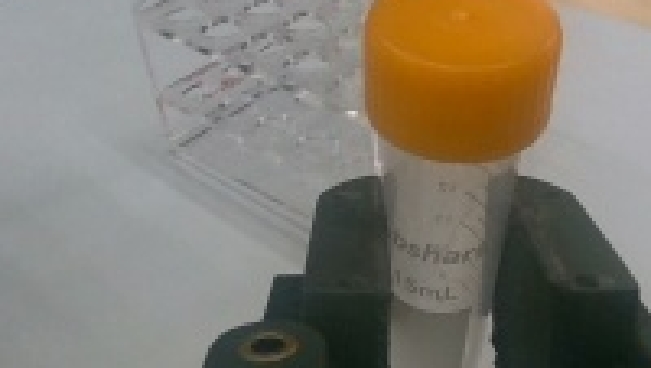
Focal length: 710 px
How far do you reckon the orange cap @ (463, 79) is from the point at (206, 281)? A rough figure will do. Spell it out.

twenty-three centimetres

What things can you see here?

A capped plastic tube, a clear rack, dark gripper jaws and a pale surface.

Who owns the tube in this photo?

The photo can't tell.

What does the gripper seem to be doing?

It seems to be holding or handling a capped tube near a clear rack.

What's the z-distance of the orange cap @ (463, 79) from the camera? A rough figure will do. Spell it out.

six centimetres

